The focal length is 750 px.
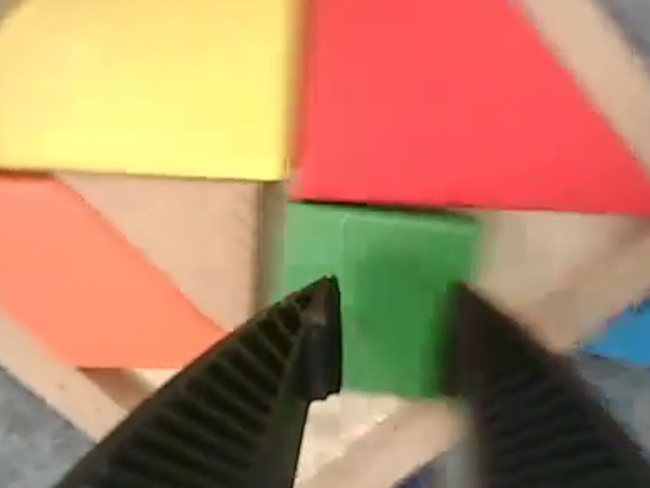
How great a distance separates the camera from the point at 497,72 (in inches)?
4.85

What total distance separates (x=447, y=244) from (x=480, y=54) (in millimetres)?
33

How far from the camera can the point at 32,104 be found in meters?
0.13

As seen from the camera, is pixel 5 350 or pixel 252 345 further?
pixel 5 350

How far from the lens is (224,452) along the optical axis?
0.09 metres

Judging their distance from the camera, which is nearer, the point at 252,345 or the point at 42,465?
the point at 252,345

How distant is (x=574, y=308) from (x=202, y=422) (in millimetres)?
77

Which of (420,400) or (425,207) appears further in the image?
(420,400)

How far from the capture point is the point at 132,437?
94mm

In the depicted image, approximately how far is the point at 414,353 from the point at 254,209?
1.54 inches

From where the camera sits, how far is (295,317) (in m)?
0.12

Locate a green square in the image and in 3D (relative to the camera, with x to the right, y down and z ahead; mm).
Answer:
(390,260), at (12, 3, 134)

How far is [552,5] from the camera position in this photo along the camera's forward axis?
0.12 meters

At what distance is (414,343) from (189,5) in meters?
0.07

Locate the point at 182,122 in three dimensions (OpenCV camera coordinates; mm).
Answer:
(-24, -20, 127)

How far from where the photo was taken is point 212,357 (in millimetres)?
107

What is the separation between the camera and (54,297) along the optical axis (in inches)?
5.54

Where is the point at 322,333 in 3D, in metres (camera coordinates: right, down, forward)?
(0.000, 0.013, 0.114)
